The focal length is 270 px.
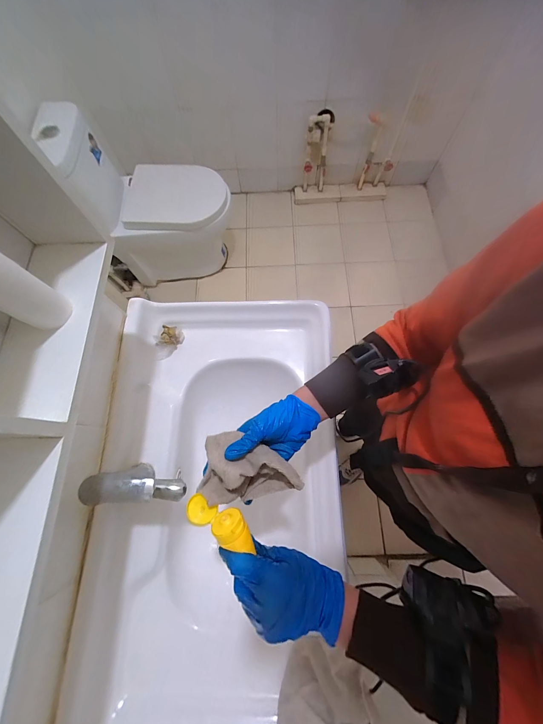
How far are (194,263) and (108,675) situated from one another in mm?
1630

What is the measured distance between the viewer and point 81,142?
1.091 m

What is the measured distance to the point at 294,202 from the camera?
77.00 inches

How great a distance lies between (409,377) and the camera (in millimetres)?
355

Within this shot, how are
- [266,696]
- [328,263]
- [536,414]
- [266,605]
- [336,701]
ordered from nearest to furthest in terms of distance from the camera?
[536,414]
[266,605]
[336,701]
[266,696]
[328,263]

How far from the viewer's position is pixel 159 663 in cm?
50.2

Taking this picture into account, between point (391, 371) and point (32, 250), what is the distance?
526 mm

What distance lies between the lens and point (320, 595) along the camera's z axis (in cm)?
28.9

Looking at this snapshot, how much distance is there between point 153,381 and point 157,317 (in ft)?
0.528

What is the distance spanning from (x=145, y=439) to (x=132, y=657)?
0.382 m

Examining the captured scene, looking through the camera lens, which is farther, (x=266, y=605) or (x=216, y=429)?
(x=216, y=429)

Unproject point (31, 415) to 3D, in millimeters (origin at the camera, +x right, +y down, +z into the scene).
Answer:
(-270, 60, 303)

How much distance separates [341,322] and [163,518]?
144.4 centimetres

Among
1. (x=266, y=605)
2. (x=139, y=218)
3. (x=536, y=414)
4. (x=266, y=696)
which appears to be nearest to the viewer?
(x=536, y=414)

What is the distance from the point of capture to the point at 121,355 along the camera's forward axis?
0.604 meters

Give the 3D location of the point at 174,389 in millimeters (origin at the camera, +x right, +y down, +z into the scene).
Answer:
(-244, 67, 675)

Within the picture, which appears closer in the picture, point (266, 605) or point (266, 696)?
point (266, 605)

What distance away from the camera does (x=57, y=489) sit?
0.285 m

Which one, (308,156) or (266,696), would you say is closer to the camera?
(266,696)

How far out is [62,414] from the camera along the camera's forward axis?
1.000 ft

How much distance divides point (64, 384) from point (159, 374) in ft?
1.117

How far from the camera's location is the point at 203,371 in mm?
677

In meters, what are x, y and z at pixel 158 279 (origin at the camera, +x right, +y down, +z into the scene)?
(-0.713, -0.526, 1.683)
